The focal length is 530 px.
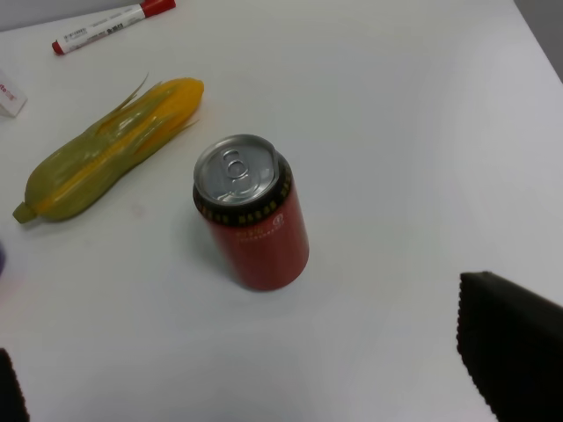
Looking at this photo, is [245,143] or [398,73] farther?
[398,73]

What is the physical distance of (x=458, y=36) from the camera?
1.628 ft

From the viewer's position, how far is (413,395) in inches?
11.97

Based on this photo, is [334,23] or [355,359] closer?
[355,359]

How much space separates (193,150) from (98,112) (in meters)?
0.12

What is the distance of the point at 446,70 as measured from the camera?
0.47 m

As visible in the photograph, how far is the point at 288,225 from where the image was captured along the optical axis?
1.002 ft

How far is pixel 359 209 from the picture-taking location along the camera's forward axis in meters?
0.39

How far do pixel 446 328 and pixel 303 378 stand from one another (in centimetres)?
9.2

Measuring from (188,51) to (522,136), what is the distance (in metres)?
0.33

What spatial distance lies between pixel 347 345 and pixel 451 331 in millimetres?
63

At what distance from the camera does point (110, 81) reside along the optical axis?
0.54 m

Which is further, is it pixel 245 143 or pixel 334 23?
pixel 334 23

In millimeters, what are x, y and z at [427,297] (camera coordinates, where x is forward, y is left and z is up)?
(339, -95, -53)

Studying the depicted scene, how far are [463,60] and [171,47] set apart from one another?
0.952 ft

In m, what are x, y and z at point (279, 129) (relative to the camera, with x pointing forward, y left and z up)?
(0.455, 0.000, 0.073)

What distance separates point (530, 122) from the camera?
417 millimetres

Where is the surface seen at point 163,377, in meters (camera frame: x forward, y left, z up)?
(0.334, 0.073, -0.102)

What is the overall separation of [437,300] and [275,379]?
11.3cm

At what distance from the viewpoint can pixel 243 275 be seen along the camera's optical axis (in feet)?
1.11

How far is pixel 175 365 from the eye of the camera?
1.108ft
